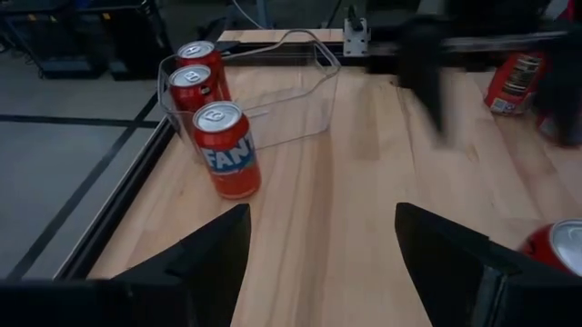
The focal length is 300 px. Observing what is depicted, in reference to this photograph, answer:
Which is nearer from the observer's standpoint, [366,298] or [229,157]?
[366,298]

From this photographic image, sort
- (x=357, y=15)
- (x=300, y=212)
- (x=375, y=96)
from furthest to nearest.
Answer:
(x=357, y=15) > (x=375, y=96) > (x=300, y=212)

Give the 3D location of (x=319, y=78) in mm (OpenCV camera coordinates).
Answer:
(53, -176, 590)

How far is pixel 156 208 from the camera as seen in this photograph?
401 mm

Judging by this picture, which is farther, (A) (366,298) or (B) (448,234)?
(A) (366,298)

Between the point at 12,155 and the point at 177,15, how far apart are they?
211.3 cm

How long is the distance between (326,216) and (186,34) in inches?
117.59

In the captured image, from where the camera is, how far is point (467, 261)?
0.067 m

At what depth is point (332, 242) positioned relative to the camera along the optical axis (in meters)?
0.348

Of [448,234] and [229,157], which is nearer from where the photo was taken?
[448,234]

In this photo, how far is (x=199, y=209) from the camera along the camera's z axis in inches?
15.56

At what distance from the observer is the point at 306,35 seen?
2.332 ft

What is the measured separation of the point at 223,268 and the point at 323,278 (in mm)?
265

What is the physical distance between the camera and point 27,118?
2.142 meters

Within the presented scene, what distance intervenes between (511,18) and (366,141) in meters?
0.270

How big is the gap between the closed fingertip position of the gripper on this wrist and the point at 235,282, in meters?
0.039

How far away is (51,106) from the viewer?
223.8cm

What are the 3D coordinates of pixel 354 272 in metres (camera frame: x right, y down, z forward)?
(0.067, 0.117, 0.321)

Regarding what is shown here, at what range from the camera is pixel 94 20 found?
2.139m

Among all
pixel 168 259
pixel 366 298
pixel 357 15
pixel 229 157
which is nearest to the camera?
pixel 168 259

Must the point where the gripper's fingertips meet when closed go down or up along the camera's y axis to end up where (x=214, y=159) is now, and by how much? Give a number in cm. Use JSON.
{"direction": "up", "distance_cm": 2.7}

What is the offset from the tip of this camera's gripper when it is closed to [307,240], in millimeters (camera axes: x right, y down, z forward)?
(7, 69, 242)

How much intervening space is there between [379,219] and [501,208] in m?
0.151

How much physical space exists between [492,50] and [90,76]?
10.037 ft

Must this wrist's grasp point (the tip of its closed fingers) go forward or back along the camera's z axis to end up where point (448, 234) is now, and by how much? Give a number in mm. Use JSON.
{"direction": "back", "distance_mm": 33}

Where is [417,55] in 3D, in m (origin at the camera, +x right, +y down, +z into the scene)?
(0.085, -0.075, 0.199)

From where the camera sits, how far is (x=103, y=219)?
1.232 ft
